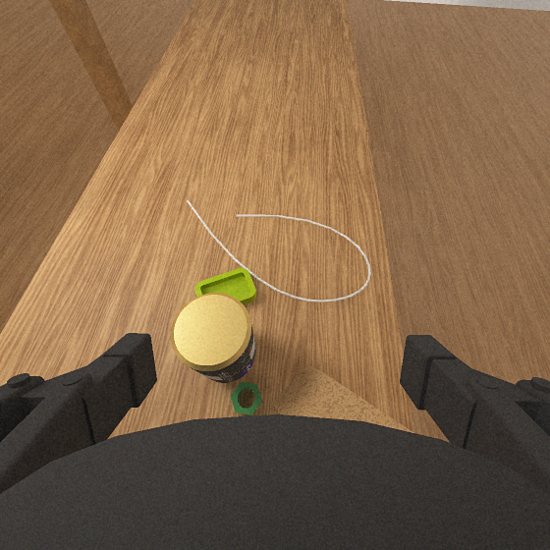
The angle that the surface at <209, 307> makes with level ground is 0°.
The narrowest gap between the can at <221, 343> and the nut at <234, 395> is 6 mm.
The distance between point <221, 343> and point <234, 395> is 100 mm.
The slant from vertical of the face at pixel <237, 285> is 90°.
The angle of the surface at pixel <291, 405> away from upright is 45°.
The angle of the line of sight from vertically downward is 28°.
